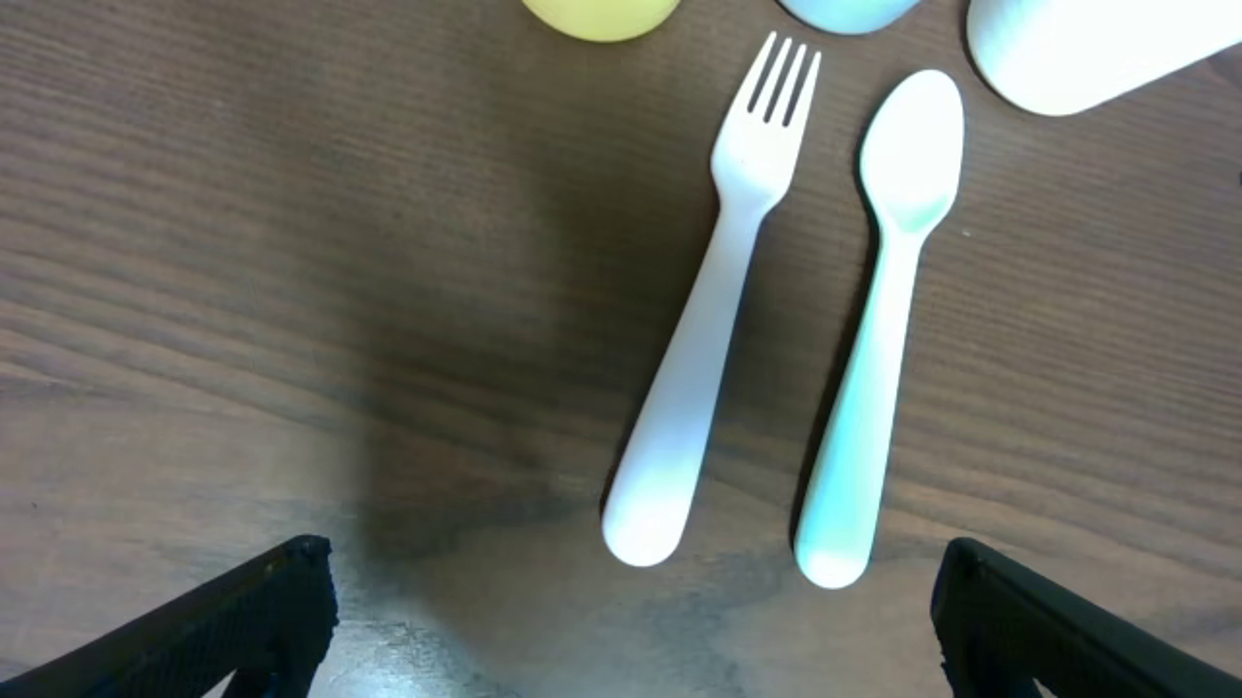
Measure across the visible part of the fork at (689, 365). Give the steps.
Physical size ≈ 16.6 cm
Endpoints: (629, 563), (790, 41)
Apparent size = sqrt((790 - 629)^2 + (563 - 41)^2) = 546 px
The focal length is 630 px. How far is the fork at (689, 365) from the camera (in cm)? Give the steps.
Distance from the camera = focal length * physical size / apparent size = 630 * 16.6 / 546 = 19.2 cm
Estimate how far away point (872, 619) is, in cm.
18.1
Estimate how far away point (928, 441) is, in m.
0.192
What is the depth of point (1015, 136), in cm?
21.3
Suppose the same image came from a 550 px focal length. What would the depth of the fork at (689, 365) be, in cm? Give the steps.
Distance from the camera = focal length * physical size / apparent size = 550 * 16.6 / 546 = 16.7 cm
